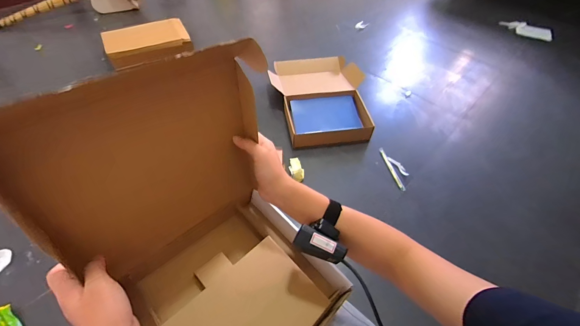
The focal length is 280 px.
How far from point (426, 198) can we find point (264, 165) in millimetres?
920

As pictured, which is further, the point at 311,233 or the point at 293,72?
the point at 293,72

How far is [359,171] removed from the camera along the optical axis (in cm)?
119.3

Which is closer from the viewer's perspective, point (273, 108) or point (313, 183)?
point (313, 183)

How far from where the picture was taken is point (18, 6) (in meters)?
1.986

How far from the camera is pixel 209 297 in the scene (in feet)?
1.291

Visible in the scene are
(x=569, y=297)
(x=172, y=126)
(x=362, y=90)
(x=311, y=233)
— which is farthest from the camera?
(x=362, y=90)

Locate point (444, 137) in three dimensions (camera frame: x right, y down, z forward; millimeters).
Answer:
(680, -114, 1235)

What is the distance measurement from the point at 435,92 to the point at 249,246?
136.5 centimetres

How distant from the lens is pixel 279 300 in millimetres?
416

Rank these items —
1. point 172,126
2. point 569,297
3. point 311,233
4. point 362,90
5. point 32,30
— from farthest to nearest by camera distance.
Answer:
point 32,30 > point 362,90 > point 569,297 > point 172,126 > point 311,233

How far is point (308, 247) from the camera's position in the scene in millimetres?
375

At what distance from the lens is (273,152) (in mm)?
410

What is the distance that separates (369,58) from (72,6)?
202.8 cm

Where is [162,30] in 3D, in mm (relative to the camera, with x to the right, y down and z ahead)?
(-755, -786, 1659)

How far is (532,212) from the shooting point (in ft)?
3.430

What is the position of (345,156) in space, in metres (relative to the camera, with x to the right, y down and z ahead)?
(0.235, -0.030, 1.198)

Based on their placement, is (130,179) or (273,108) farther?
(273,108)

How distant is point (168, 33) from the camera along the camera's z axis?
1.626 metres

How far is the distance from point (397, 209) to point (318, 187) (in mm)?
326

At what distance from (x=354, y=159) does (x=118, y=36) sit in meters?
1.462

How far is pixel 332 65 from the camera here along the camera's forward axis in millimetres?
1536

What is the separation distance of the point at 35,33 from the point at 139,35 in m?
0.893
